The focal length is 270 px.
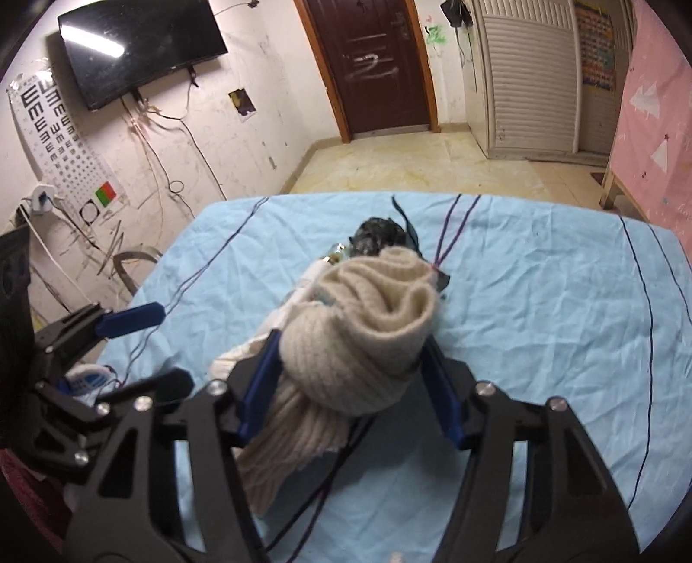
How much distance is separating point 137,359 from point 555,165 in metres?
2.267

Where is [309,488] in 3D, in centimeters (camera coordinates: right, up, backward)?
(-2.0, -10.5, -9.8)

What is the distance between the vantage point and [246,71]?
1335 mm

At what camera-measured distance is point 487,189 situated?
1385mm

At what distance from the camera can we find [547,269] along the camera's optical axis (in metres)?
0.140

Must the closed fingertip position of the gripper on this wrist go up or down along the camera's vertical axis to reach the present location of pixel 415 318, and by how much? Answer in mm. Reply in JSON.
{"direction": "up", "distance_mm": 22}

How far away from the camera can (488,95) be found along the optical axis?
4.108 feet

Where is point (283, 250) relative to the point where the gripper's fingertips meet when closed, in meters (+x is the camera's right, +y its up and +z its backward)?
(-0.057, 0.055, -0.090)

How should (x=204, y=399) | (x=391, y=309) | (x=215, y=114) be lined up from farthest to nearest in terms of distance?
(x=215, y=114) → (x=391, y=309) → (x=204, y=399)

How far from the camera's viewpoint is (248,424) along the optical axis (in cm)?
6.6

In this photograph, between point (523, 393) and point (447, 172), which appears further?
point (447, 172)

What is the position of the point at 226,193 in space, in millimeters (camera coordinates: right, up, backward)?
(-676, 434, -1299)

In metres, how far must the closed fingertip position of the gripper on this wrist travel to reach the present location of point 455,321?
0.059

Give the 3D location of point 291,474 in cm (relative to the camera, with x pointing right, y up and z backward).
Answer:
(-3.0, -10.2, -10.4)

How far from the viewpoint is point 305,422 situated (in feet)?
0.312

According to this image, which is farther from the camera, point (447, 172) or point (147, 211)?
point (447, 172)

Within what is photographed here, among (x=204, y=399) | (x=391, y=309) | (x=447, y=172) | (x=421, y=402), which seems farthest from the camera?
(x=447, y=172)

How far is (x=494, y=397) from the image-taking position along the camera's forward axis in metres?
0.069

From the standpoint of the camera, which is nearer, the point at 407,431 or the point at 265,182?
the point at 407,431

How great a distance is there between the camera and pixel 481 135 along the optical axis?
5.310 ft

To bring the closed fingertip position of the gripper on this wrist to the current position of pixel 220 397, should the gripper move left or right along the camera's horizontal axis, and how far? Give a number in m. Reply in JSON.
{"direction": "left", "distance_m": 0.042}

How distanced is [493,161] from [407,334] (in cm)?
197.7

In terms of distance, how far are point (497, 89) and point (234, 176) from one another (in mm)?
1719

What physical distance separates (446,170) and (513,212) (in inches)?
65.08

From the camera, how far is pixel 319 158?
2.230 meters

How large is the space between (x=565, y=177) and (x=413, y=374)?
6.534ft

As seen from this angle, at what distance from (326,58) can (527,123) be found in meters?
1.687
